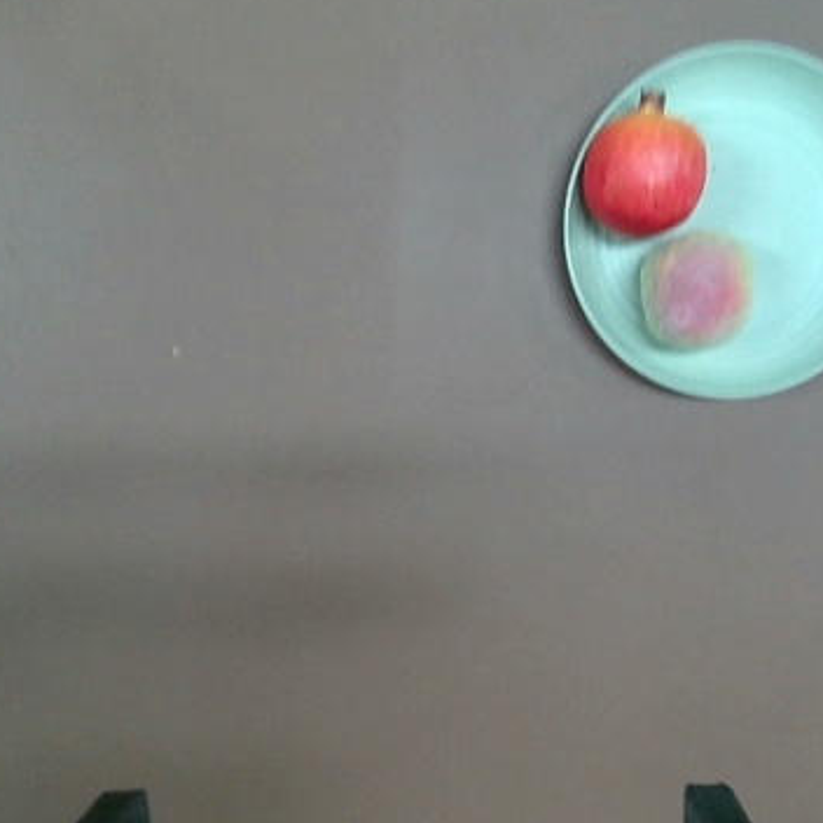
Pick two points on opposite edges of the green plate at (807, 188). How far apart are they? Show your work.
Actual span: about 23.1 cm
Edge pixels: (735, 43), (735, 398)
Apparent span = 398 - 43 = 355 px
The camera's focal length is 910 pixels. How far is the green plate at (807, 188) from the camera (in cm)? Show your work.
Distance = focal length * actual span / apparent span = 910 * 23.1 / 355 = 59.2 cm
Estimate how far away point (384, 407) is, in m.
0.64
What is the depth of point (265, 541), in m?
0.66
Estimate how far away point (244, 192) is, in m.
0.62
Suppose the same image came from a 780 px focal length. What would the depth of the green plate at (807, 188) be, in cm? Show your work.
Distance = focal length * actual span / apparent span = 780 * 23.1 / 355 = 50.8 cm
